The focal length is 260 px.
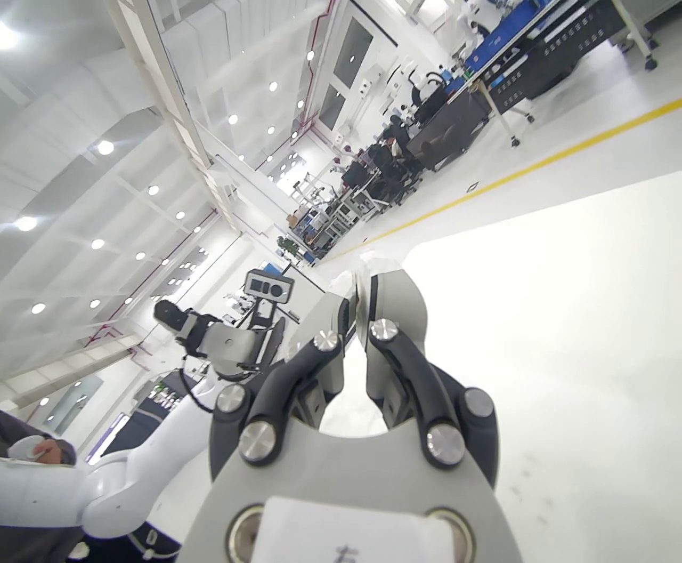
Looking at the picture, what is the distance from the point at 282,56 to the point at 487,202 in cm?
502.8

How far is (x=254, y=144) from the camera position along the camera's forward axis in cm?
595.9

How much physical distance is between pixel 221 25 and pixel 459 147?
146.48 inches

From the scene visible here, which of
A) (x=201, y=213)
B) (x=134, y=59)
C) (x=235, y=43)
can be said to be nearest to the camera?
(x=134, y=59)

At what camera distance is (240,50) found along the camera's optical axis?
151.76 inches

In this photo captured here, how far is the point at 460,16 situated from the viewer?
2.563 metres

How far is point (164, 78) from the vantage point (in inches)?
110.97

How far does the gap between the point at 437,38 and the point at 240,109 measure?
13.608 ft

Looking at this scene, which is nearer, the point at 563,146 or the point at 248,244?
the point at 563,146

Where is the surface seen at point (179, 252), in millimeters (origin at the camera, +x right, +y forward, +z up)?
(-4034, 6345, 332)

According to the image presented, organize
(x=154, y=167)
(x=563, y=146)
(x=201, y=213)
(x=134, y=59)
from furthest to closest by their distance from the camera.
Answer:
(x=201, y=213), (x=154, y=167), (x=134, y=59), (x=563, y=146)

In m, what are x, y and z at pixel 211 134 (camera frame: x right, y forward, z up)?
(-2.353, 4.633, 2.430)

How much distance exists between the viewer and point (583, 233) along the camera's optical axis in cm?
31.9

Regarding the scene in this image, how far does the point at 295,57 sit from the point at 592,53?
4990 millimetres

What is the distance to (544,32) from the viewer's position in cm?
163.8

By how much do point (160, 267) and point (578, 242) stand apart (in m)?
7.596

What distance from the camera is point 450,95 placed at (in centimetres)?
377.8

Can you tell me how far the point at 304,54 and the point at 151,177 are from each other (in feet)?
12.968

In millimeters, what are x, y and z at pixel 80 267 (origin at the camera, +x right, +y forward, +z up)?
(-4492, 4160, -40)

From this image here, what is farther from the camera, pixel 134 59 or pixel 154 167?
pixel 154 167

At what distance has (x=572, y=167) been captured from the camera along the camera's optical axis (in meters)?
1.441

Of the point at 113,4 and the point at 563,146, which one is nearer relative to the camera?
the point at 563,146

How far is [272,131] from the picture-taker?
244.46 inches
